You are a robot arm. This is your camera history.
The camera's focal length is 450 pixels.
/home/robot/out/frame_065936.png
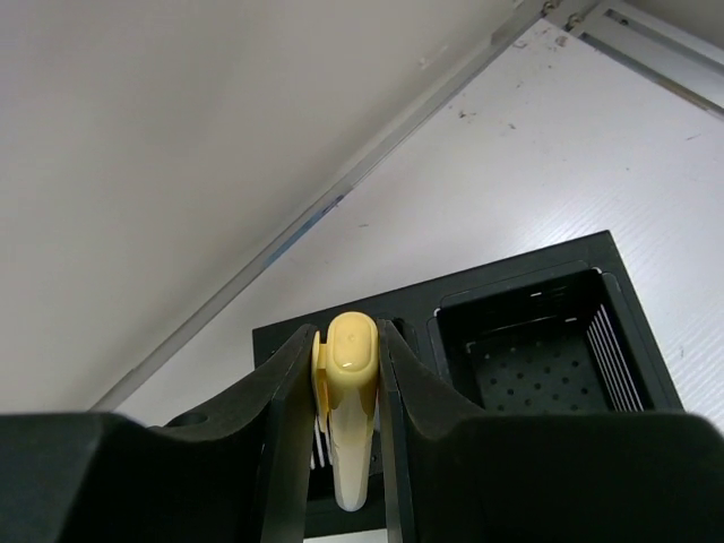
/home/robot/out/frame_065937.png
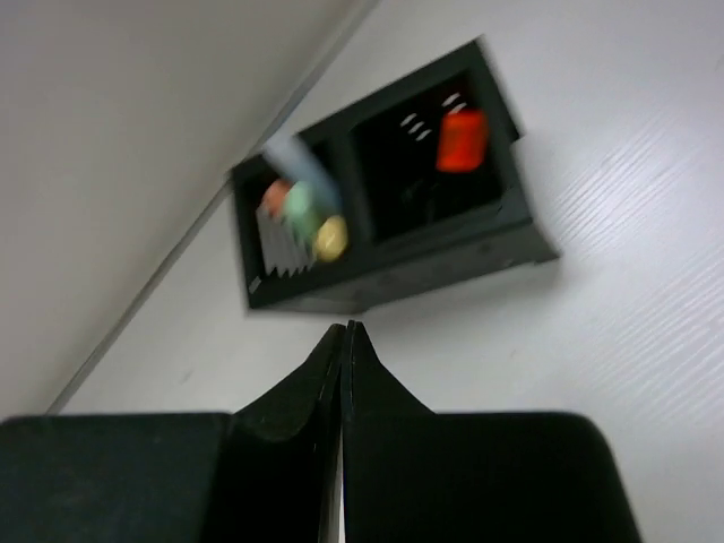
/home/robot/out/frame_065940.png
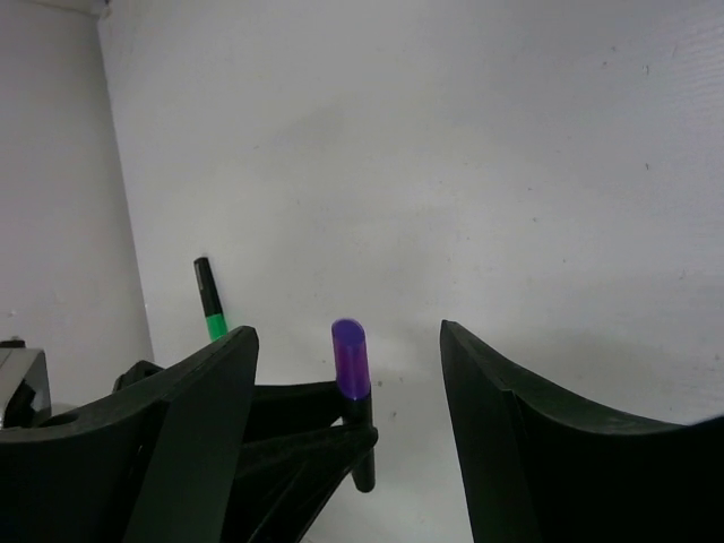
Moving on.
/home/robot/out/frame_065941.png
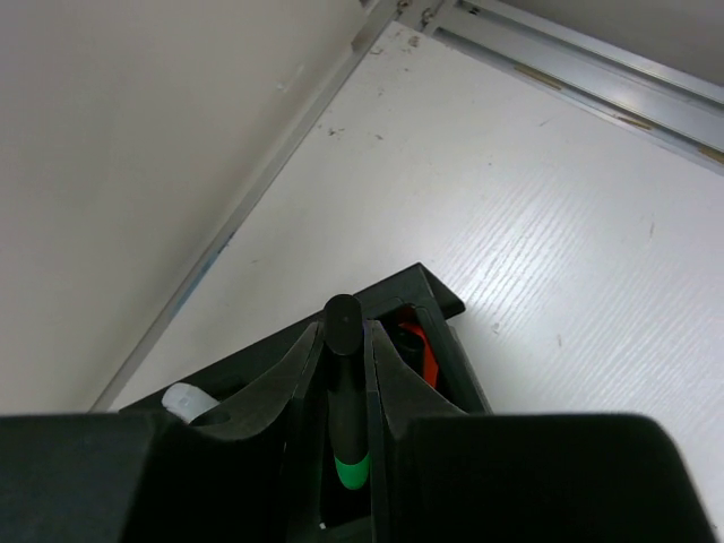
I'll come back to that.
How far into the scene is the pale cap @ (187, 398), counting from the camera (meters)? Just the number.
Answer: 0.209
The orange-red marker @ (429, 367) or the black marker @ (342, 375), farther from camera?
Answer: orange-red marker
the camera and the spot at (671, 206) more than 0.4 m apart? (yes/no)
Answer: No.
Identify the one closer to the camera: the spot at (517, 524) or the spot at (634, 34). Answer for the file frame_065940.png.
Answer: spot at (517, 524)
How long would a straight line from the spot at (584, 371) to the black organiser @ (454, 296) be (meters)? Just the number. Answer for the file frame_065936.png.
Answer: 0.126
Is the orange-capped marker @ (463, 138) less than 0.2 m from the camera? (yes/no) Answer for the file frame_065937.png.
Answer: No.
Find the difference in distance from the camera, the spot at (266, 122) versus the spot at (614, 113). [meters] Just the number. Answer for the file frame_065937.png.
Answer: 0.175
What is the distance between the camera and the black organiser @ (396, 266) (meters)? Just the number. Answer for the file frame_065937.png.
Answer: 0.249
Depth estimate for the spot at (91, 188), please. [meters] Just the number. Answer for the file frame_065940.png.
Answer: 0.725
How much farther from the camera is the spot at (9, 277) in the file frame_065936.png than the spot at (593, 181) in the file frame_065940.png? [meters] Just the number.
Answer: 0.074
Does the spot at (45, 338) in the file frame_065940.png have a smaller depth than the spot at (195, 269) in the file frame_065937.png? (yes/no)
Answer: No.
